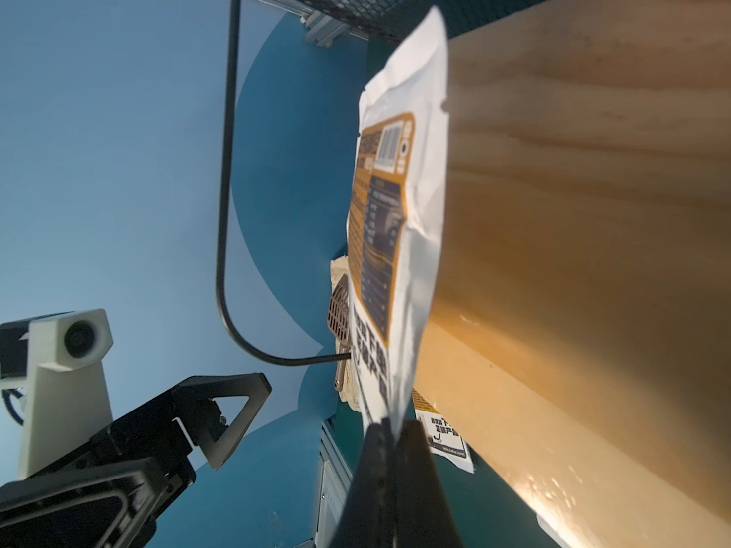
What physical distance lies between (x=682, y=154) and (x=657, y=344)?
41mm

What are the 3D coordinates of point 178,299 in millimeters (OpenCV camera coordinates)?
(-297, 36, 549)

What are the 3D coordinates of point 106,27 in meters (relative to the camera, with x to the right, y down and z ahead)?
(-0.330, -0.294, 0.427)

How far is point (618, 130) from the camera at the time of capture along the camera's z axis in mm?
83

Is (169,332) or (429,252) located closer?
(429,252)

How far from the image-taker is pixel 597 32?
8.6 centimetres

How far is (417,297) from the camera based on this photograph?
7.4 centimetres

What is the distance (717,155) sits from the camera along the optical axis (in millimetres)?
67

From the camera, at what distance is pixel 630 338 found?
0.272ft

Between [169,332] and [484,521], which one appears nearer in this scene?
[484,521]

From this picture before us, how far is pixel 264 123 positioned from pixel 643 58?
0.543 m

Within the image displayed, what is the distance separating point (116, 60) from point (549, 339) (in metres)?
0.581

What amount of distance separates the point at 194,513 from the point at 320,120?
2.353ft

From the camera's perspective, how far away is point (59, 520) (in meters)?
0.148

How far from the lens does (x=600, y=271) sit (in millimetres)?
88

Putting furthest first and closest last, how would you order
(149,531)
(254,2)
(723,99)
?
(254,2), (149,531), (723,99)

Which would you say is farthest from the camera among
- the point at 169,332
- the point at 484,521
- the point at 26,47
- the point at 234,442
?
the point at 169,332

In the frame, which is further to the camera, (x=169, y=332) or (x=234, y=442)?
(x=169, y=332)

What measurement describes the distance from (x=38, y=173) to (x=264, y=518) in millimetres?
705

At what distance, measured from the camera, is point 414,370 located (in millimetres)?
77

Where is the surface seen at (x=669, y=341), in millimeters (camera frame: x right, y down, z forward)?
(71, 15, 76)

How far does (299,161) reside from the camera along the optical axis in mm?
573

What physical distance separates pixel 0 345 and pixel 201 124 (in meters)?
0.388
